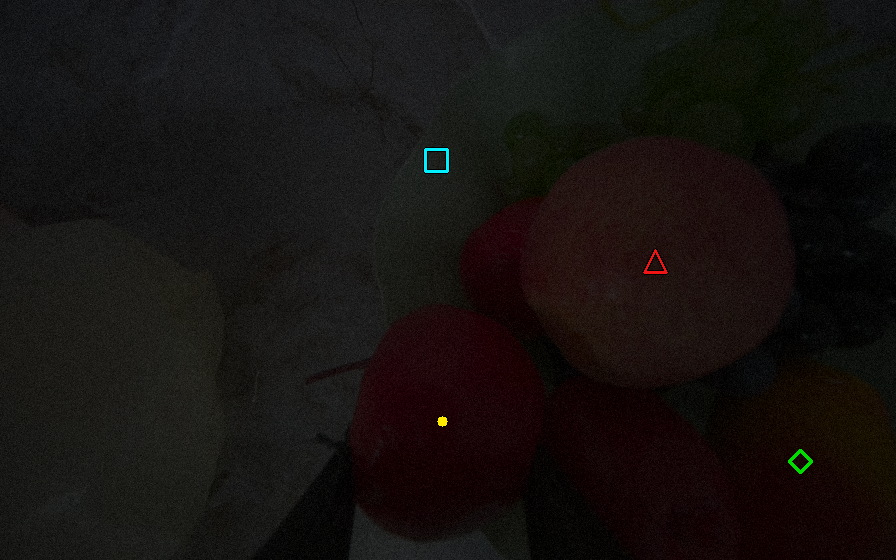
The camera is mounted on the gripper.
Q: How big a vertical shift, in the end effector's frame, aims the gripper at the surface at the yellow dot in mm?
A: It's 26 millimeters up.
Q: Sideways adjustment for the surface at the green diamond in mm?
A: Around 97 millimeters right.
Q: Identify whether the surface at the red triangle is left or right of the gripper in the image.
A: Pretty sure it's right.
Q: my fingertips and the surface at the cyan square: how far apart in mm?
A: Around 108 millimeters, I'd say.
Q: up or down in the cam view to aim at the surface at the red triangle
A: Move the hand up.
